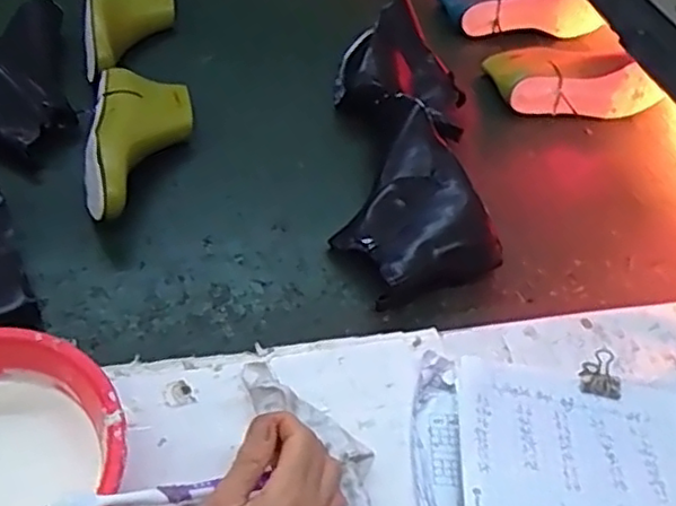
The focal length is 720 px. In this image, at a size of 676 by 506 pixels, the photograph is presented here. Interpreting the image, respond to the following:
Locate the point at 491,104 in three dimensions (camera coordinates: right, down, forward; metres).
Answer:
(0.212, -0.207, 0.993)

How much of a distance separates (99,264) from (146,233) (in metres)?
0.060

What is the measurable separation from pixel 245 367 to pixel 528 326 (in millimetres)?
271

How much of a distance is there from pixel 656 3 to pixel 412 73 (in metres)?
0.302

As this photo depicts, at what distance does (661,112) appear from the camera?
100.7cm

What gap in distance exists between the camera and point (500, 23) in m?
1.063

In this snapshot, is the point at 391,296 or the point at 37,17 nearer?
the point at 391,296

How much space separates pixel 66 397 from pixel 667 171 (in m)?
0.759

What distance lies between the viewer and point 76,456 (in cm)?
53.7

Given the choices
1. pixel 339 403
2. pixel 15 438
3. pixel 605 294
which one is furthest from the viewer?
pixel 605 294

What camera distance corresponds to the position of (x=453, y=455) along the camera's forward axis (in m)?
0.593

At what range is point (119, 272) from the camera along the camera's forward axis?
2.324 ft

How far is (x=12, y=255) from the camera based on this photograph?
2.136 feet

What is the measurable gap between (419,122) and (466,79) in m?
0.255

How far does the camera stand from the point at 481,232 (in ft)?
2.422

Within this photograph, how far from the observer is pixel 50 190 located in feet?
2.579

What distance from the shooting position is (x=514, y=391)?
0.628m

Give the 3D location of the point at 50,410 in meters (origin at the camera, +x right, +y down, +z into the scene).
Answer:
(-0.221, 0.121, 0.548)

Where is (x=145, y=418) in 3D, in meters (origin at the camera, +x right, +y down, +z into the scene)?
(-0.156, 0.132, 0.579)

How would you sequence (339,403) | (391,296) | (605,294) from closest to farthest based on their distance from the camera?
1. (339,403)
2. (391,296)
3. (605,294)

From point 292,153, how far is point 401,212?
19.4cm

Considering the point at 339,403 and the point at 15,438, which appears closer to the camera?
the point at 15,438

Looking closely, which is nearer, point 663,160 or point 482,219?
point 482,219
